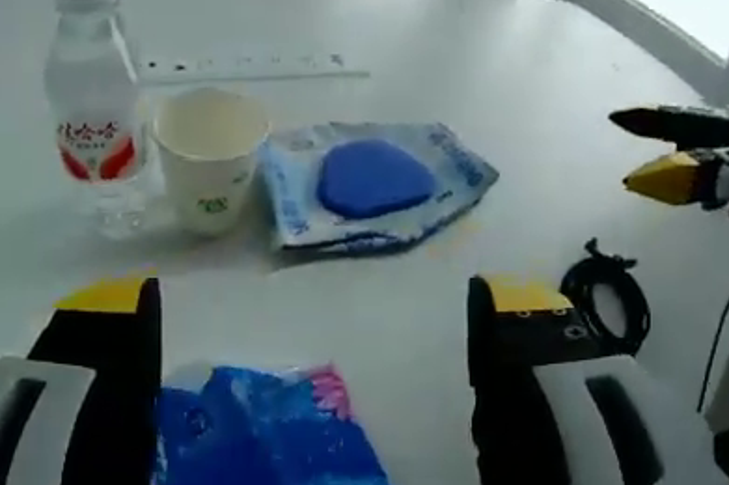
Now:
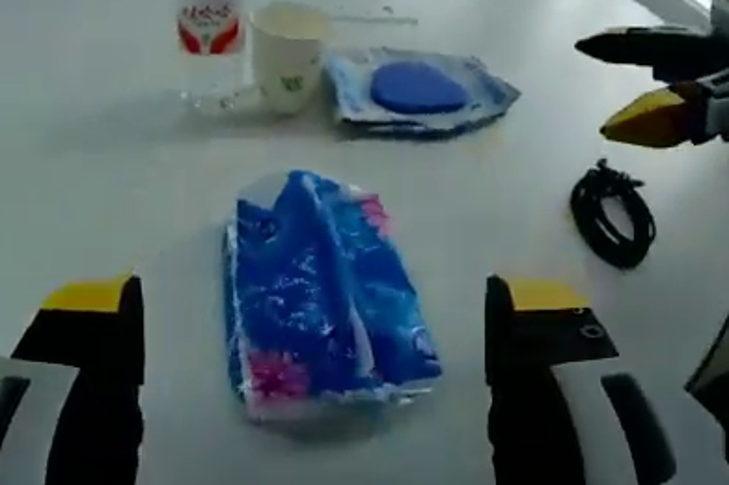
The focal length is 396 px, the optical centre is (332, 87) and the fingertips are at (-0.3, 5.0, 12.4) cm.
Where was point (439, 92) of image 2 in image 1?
[401, 181]
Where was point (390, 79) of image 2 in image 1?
[341, 170]
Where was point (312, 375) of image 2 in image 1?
out of view
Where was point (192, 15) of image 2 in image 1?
[69, 135]
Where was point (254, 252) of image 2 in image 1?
[183, 448]
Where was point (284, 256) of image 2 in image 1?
[217, 465]
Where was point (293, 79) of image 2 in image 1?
[215, 200]
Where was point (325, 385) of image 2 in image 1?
out of view
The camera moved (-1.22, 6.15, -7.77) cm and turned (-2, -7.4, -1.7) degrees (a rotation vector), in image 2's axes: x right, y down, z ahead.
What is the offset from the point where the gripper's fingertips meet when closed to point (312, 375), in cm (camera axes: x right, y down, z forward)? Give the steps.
In image 1: out of view, so can't triangulate
Estimated depth ~ 15.1 cm
Right of the camera ~ -1.0 cm
Down from the camera ~ 13.6 cm
Offset = (right, down, depth) - fingertips = (-1.0, 13.6, 15.1) - (-0.3, 5.0, 12.4) = (-0.7, 8.6, 2.7) cm
Would the fingertips close on that exact spot? no
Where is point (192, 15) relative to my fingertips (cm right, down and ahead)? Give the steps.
In image 1: (69, 135)
Lens distortion: too large to triangulate
Estimated depth ~ 28.5 cm
Right of the camera ~ -10.6 cm
Down from the camera ~ -5.5 cm
Offset = (right, down, depth) - fingertips = (-10.6, -5.5, 28.5) - (-0.3, 5.0, 12.4) = (-10.3, -10.5, 16.1) cm
Would the fingertips close on that exact spot? no
